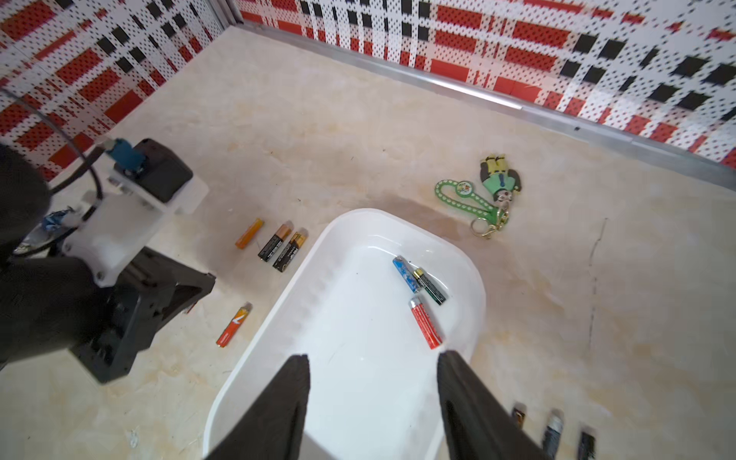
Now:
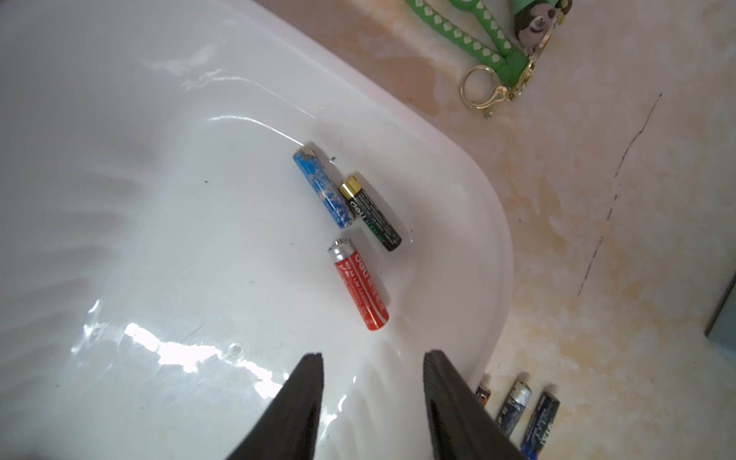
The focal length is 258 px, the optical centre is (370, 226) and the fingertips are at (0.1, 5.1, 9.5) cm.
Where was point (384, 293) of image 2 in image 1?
[439, 329]
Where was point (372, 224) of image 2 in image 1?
[428, 290]
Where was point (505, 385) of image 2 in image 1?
[542, 418]
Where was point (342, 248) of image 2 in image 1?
[415, 302]
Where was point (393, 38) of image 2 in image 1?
[435, 212]
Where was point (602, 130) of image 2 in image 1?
[568, 240]
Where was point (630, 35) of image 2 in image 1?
[569, 193]
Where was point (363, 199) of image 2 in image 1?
[424, 278]
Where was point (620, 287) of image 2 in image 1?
[628, 345]
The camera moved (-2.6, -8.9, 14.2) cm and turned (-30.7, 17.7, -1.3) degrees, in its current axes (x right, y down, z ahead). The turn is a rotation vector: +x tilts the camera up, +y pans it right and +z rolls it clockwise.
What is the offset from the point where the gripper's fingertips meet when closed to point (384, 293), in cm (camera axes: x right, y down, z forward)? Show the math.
Same point in image 1: (439, 329)
Lens distortion: small
Corrected for the turn = (439, 329) rotated by (30.7, -17.7, 1.3) degrees = (354, 184)
Parallax in y = 184 − 293 = -109 px
Pixels from centre = 184 − 226 = -42 px
Depth = (focal length × move down − pixels from centre × move ahead) ÷ parallax = (258 × (-8.9) − (-42) × 14.2) ÷ (-109) = (-2296.2 − (-596.4)) ÷ (-109) = -1699.8 ÷ (-109) = 15.6 cm
Right of the camera ≈ 0.8 cm
Down from the camera ≈ 3.8 cm
Offset = (right, down, depth) − fingertips = (0.8, 3.8, 15.6) − (0.1, 5.1, 9.5) = (0.7, -1.3, 6.1) cm
Would closing now pinch that exact spot? no
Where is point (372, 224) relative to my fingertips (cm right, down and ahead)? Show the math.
Same point in image 1: (428, 290)
Lens distortion: small, but non-square pixels can throw off triangulation
Depth ≈ 13.6 cm
Right of the camera = (x − centre x) × depth ÷ focal length = (372 − 370) × 13.6 ÷ 258 = 0.1 cm
Down from the camera = (y − centre y) × depth ÷ focal length = (224 − 226) × 13.6 ÷ 258 = -0.1 cm
Offset = (right, down, depth) − fingertips = (0.1, -0.1, 13.6) − (0.1, 5.1, 9.5) = (0.0, -5.2, 4.1) cm
Would closing now pinch that exact spot? no
